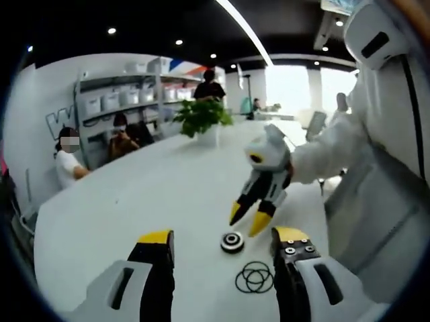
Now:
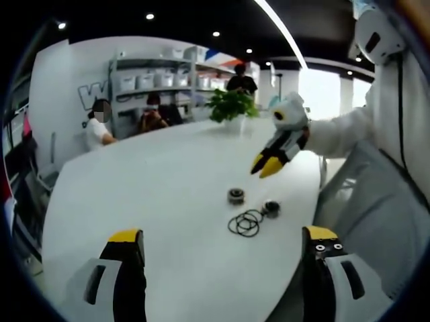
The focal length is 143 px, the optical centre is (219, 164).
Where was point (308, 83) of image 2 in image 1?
[275, 80]
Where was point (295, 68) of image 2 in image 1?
[261, 66]
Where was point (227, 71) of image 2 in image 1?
[193, 79]
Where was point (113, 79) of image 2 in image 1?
[79, 103]
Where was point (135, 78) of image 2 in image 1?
[100, 99]
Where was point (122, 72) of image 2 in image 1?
[87, 94]
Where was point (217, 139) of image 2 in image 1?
[192, 158]
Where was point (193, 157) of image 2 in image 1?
[169, 187]
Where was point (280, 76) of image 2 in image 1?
[248, 76]
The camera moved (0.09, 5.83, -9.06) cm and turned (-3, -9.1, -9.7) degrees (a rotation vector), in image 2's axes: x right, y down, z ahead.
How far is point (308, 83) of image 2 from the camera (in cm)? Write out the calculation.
Match in image 1: (275, 80)
Lens distortion: too large to triangulate
Estimated depth ≈ 367.3 cm
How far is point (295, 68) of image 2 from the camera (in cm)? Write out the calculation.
Match in image 1: (261, 66)
Lens distortion: too large to triangulate
Estimated depth ≈ 372.7 cm
